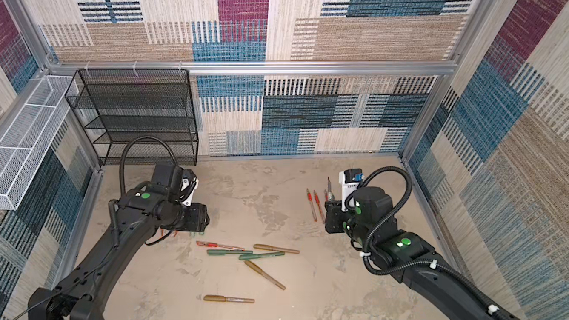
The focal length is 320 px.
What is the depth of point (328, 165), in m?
1.21
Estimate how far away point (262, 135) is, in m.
1.20
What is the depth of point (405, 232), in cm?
60.2
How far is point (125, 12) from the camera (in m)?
0.84
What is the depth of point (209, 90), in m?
1.05
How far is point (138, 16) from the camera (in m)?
0.85
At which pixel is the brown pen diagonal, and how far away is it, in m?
(261, 272), 0.928 m
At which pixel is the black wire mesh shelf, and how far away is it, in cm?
(130, 116), 111.7 cm
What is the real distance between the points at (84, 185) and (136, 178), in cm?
19.8
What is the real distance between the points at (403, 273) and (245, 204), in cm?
60.2
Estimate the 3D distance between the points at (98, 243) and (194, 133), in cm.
67.6
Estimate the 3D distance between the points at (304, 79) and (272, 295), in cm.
66.8
